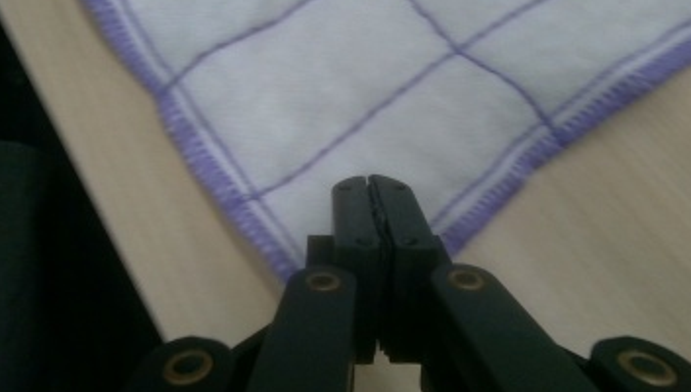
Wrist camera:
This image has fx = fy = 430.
I'd like the distance from the camera to point (582, 247). (in cm) Answer in JSON.
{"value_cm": 12.6}
Which is the closer of the two, point (443, 287) or point (621, 120)? Answer in JSON.
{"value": "point (443, 287)"}
How far is point (629, 259) located from point (443, 287) (cm)? Answer in JSON.
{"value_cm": 8.7}
